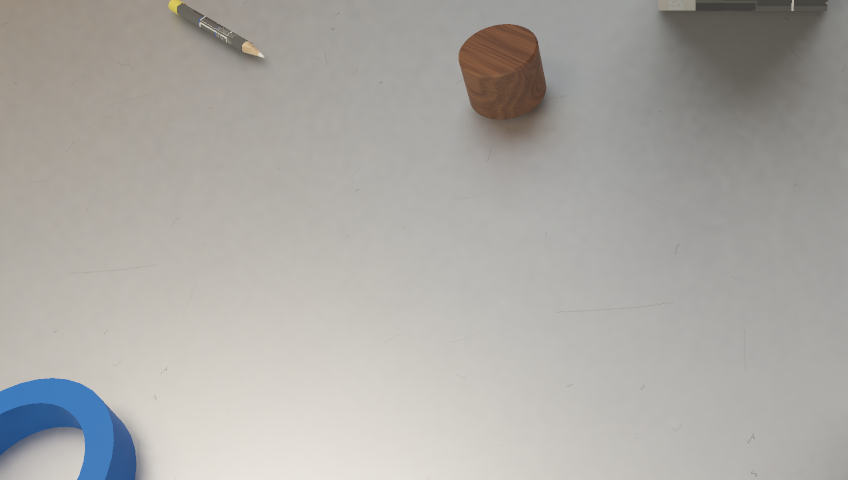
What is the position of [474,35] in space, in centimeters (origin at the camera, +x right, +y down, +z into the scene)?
(3.0, -12.1, 58.7)

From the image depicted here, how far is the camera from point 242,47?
0.684 m

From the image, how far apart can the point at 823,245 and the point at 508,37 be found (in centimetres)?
21.3

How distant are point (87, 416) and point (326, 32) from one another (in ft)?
1.050

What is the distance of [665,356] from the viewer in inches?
18.00

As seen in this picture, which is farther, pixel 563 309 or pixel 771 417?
pixel 563 309

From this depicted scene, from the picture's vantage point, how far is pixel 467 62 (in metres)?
0.572

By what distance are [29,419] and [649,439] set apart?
0.311 metres

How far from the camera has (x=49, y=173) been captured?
2.157ft

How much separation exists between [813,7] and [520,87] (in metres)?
0.179

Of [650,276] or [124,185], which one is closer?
[650,276]

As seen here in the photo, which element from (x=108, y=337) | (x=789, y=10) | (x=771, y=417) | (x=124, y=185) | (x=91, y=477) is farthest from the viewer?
(x=124, y=185)

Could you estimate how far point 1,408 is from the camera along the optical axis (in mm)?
502

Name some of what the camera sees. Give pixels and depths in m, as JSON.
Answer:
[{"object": "cylinder", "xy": [503, 71], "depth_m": 0.560}]

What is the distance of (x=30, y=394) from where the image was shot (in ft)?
1.651

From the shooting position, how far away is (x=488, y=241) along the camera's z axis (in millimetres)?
528

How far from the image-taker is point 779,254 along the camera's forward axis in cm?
47.8

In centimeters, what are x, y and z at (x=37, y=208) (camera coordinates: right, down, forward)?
(-24.9, -2.0, 63.7)
